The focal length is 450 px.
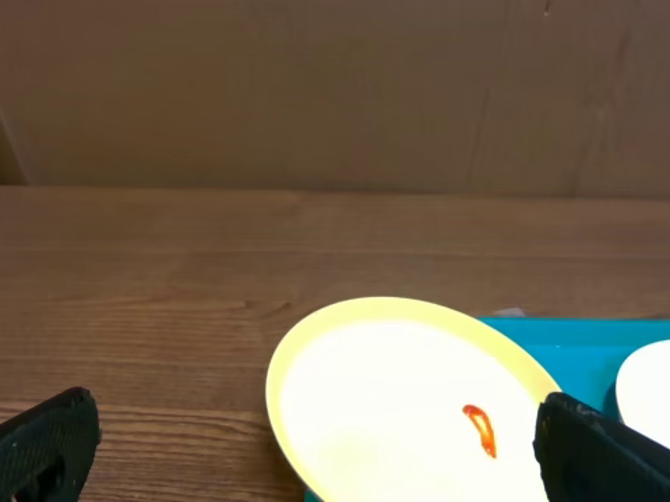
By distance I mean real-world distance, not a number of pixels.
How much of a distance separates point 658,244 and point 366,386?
0.397 meters

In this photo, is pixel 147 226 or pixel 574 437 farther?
pixel 147 226

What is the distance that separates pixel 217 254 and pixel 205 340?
13.1 cm

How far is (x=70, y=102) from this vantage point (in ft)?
1.852

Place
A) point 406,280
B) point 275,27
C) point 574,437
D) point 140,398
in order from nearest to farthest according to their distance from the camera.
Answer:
1. point 574,437
2. point 140,398
3. point 406,280
4. point 275,27

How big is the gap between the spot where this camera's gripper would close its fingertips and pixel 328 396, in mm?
209

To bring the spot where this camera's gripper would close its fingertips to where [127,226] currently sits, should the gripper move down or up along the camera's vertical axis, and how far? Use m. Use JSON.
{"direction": "up", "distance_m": 0.063}

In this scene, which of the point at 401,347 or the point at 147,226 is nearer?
the point at 401,347

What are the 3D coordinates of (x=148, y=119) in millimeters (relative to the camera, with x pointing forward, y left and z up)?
(574, 240, 170)

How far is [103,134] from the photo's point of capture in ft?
1.924

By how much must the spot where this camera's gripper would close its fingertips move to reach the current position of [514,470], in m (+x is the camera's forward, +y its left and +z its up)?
(0.160, -0.105, -0.089)

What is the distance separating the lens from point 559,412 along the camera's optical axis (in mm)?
89

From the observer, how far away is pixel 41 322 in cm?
37.4

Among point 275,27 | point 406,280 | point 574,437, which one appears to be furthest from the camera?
point 275,27

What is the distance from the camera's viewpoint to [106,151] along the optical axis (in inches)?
23.62

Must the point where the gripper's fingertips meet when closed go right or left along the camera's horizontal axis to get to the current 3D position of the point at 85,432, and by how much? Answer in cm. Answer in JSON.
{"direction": "left", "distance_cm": 4.6}

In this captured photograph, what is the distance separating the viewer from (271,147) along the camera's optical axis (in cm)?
58.8

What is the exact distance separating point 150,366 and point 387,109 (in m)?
0.400

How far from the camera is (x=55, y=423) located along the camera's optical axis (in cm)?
7.8

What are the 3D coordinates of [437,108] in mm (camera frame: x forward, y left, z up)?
(559, -125, 175)

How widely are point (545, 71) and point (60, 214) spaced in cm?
60.7

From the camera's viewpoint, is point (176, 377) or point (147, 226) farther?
point (147, 226)

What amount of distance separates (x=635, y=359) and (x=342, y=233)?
293mm

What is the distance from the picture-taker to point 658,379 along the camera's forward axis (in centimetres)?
31.4

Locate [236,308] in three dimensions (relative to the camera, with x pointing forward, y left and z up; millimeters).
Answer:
(395, 86, -51)

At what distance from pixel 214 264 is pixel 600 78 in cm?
49.4

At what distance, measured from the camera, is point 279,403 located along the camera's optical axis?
265mm
